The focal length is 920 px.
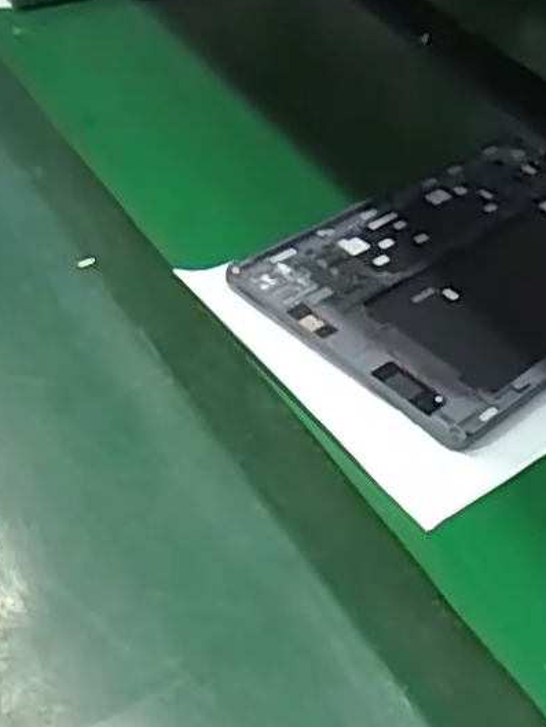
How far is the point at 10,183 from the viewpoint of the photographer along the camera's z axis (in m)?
0.567

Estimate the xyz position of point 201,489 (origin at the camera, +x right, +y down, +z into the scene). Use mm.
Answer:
(-30, 54, 392)

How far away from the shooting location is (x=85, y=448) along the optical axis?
16.22 inches

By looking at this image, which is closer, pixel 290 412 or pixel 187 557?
pixel 187 557

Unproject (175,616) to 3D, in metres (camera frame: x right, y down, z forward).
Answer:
(-0.037, 0.097, 0.348)

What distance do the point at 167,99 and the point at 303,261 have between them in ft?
0.723

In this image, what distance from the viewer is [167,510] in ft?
1.263

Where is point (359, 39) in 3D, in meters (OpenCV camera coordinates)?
(0.072, -0.258, 0.782)

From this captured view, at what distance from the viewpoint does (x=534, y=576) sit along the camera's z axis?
1.229 ft

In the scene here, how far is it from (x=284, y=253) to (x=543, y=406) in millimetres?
171

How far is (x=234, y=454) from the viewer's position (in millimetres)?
409

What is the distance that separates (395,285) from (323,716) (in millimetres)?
262

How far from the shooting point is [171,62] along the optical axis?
73.4 cm

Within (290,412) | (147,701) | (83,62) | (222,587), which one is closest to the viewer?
(147,701)

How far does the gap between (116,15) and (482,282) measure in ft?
1.327

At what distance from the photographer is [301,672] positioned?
330 mm

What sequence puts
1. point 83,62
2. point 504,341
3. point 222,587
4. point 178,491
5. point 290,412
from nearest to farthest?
1. point 222,587
2. point 178,491
3. point 290,412
4. point 504,341
5. point 83,62

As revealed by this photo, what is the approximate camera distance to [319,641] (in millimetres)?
339

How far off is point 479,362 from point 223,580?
18.2 centimetres

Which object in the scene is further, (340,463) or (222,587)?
(340,463)

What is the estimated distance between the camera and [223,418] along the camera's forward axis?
42.4 cm

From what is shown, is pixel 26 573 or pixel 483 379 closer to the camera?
pixel 26 573

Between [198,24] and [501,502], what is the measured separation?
54.5 cm
